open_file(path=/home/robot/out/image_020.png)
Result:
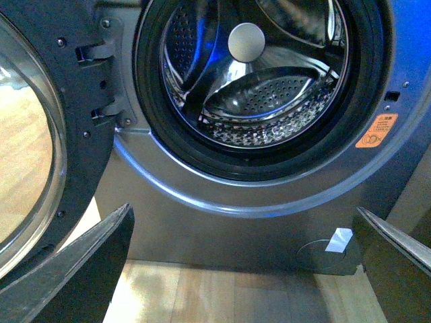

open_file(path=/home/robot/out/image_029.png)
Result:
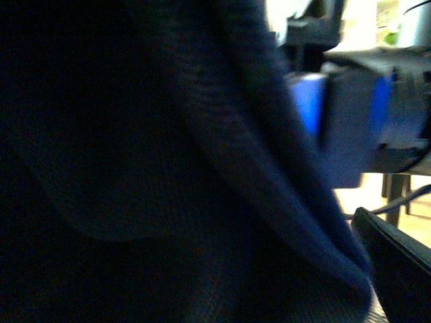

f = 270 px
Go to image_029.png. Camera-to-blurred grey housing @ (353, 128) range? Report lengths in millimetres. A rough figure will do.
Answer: 82
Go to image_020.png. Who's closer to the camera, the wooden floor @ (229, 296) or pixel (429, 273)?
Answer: pixel (429, 273)
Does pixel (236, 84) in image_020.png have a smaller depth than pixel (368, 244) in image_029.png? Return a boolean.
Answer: False
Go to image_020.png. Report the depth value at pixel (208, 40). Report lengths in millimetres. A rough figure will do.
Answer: 780
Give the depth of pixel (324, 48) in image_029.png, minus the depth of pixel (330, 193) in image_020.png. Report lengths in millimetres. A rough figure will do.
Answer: -412
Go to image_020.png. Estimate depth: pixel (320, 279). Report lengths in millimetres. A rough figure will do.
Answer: 670
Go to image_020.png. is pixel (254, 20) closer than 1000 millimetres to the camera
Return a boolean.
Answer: True
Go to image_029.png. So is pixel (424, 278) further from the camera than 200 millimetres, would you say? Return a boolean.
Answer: False
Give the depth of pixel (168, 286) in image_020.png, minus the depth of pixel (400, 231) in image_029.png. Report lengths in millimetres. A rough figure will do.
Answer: 562
